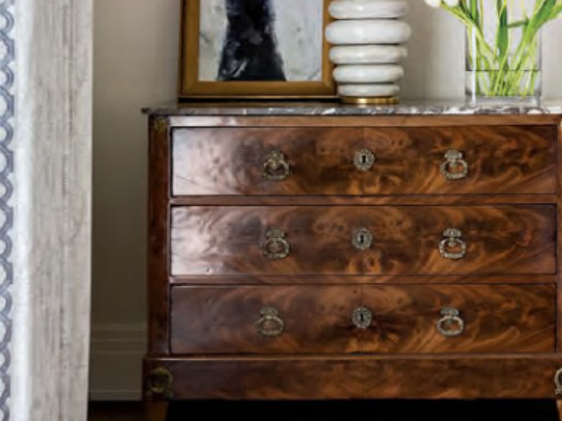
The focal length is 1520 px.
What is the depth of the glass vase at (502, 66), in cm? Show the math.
Edges: (465, 72), (540, 72)
Real span ≈ 17.7 cm
Apparent span = 540 - 465 = 75 px
Distance from the camera = focal length * real span / apparent span = 1520 * 17.7 / 75 = 358.7 cm
